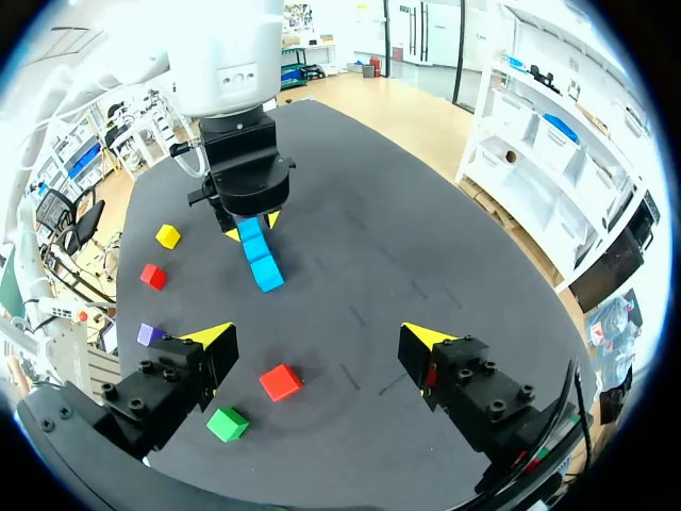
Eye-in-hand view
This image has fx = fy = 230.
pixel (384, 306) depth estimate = 25.9 centimeters
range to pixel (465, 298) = 25.1 centimeters
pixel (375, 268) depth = 28.9 centimeters
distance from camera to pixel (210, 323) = 26.0 centimeters
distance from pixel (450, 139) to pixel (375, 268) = 224.2 centimeters
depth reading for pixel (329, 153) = 44.9 centimeters
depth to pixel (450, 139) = 182.6 centimeters
